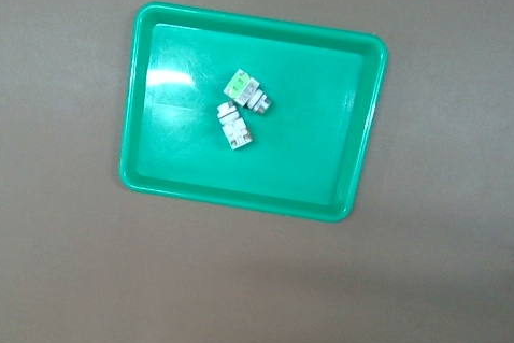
Check whether the width of the green tray at (319, 74) is under 73 centimetres.
Answer:
Yep.
